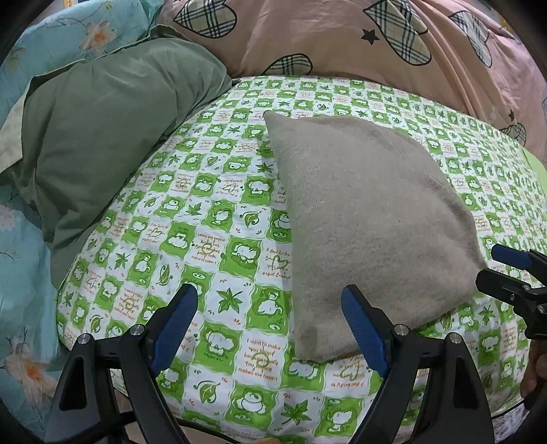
The point at (x=305, y=51) and the point at (x=405, y=292): which is further from the camera? the point at (x=305, y=51)
Quick check: how far is the point at (x=276, y=306) from the point at (x=171, y=63)? 19.7 inches
Straight-line distance, the point at (x=305, y=51) to the point at (x=340, y=205)? 17.9 inches
I need to know if the point at (x=276, y=306) is closer than 12 inches to the camera. True or false? true
Out of the point at (x=171, y=63) and the point at (x=340, y=205), which is closer in? the point at (x=340, y=205)
What's the depth of the point at (x=328, y=235) in this frame? 6.4 inches
